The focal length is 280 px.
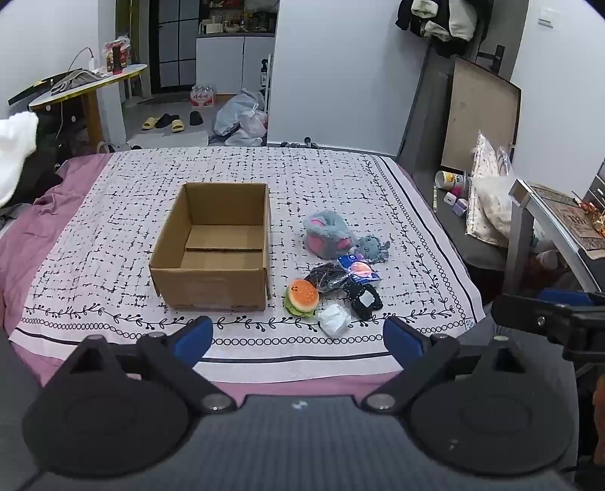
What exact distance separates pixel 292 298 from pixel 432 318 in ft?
0.82

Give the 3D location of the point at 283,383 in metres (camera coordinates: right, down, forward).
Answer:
(-0.021, 0.177, 0.349)

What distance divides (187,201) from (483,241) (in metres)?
0.74

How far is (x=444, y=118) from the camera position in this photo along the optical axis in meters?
0.79

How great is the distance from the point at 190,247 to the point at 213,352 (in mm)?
198

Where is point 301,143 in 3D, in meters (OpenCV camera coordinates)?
(0.020, -0.725, 1.785)

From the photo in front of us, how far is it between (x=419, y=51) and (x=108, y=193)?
180.9cm

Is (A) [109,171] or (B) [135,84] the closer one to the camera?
(A) [109,171]

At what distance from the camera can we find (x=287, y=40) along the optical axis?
1.28 metres

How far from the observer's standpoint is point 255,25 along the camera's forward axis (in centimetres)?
221.9

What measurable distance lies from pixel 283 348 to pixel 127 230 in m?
0.41

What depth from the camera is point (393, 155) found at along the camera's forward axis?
187.1cm

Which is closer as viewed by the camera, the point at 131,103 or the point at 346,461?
the point at 346,461

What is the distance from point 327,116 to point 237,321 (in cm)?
161.3

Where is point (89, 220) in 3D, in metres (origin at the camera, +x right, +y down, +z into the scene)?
(-0.499, -0.075, 0.533)

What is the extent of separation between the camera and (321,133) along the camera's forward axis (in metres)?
1.75

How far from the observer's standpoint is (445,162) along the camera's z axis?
830mm

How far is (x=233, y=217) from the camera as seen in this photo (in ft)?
1.71

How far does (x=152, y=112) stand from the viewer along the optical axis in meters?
2.32

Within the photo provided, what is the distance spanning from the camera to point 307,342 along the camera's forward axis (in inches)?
15.48

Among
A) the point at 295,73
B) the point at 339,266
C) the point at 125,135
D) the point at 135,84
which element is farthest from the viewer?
the point at 135,84

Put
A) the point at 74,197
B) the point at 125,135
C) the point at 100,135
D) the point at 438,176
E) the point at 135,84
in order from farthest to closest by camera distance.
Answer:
the point at 135,84 > the point at 125,135 > the point at 100,135 > the point at 438,176 > the point at 74,197
